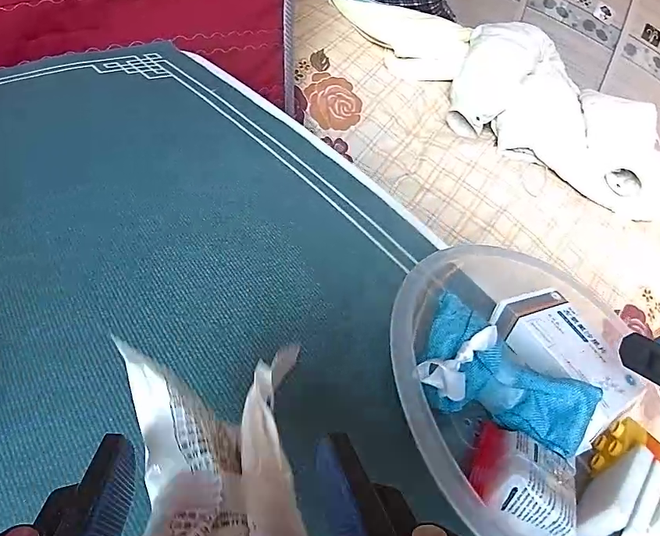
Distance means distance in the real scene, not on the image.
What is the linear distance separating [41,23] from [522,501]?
0.629m

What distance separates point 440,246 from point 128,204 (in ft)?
0.743

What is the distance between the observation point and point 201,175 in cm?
33.4

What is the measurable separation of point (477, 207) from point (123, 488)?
924 millimetres

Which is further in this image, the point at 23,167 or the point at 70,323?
the point at 23,167

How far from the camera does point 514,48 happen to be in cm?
94.4

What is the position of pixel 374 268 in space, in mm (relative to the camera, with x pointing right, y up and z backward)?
(29, 0, -315)

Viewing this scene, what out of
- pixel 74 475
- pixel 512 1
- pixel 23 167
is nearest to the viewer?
pixel 74 475

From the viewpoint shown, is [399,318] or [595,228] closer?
[399,318]

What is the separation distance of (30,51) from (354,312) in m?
0.487

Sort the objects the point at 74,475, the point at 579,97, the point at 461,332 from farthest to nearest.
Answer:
1. the point at 579,97
2. the point at 461,332
3. the point at 74,475

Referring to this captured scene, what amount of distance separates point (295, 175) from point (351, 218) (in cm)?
5.9

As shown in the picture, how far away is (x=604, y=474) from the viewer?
0.729 ft

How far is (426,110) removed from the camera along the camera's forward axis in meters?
0.984

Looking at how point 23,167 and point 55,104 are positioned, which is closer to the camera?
point 23,167

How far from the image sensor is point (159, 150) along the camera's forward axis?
34.6 cm

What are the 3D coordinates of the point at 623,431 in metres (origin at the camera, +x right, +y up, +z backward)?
(0.179, -0.087, -0.236)

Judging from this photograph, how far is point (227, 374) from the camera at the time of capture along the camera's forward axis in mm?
220

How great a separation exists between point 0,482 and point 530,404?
9.53 inches

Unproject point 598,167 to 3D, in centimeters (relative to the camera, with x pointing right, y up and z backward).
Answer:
(58.4, 22.5, -91.0)

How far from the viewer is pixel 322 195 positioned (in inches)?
14.11

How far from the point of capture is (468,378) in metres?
0.223

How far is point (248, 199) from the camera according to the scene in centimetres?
32.9
